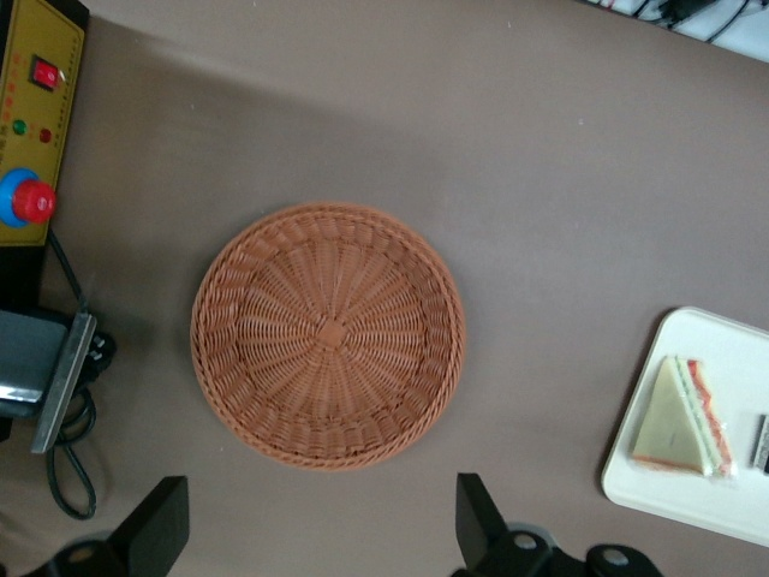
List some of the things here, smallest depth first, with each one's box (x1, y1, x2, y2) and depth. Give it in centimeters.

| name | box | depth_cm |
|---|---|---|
| yellow control box | [0, 0, 88, 248] | 44.6 |
| wrapped sandwich | [632, 356, 735, 477] | 53.6 |
| round brown wicker basket | [191, 203, 465, 470] | 54.5 |
| white rectangular tray | [602, 308, 769, 547] | 58.9 |

